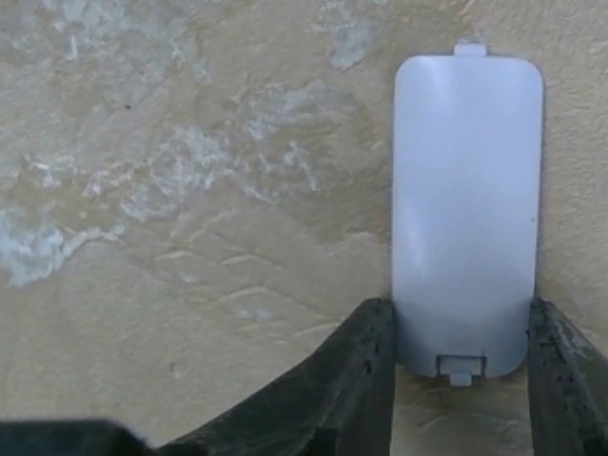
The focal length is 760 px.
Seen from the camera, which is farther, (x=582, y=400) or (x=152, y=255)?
(x=152, y=255)

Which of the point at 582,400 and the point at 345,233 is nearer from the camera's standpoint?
the point at 582,400

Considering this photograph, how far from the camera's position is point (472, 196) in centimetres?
13.9

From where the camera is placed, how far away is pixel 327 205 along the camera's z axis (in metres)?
0.15

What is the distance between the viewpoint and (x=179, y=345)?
16.6 centimetres

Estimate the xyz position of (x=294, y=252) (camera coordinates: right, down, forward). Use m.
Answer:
(-0.001, 0.005, 0.155)

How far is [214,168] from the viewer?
0.15 meters

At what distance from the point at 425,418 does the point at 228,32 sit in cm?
8.7

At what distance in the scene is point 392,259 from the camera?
147 mm

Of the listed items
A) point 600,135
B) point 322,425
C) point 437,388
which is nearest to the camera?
point 322,425

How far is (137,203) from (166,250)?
1.1cm

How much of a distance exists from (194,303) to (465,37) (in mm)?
76

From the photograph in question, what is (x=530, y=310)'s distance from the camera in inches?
5.28

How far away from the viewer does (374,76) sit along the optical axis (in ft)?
0.47

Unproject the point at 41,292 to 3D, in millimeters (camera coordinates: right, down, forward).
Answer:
(-52, 13, 169)

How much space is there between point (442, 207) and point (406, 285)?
0.056ft

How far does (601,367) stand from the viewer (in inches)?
3.91
